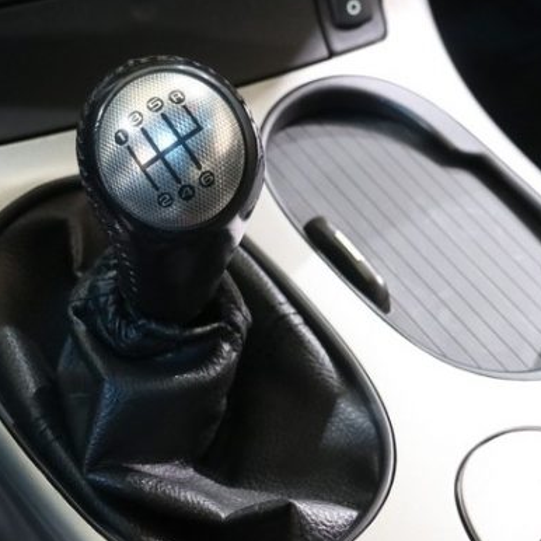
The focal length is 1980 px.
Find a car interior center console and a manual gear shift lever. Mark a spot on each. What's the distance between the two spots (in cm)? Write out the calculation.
Car interior center console: pixel (369, 272), depth ≈ 79.9 cm
Manual gear shift lever: pixel (168, 178), depth ≈ 66.1 cm
Offset across the image ≈ 8.0 cm
Depth offset = 79.9 − 66.1 = 13.8 cm
Straight-line distance = √(offset across the image² + depth offset²) = √(8.0² + 13.8²) = 16.0 cm
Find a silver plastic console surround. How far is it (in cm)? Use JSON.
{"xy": [419, 524], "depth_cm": 72.6}
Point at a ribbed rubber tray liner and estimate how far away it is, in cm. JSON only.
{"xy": [437, 243], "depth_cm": 84.2}
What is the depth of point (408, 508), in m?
0.731
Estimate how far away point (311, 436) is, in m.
0.766
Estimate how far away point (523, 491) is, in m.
0.738
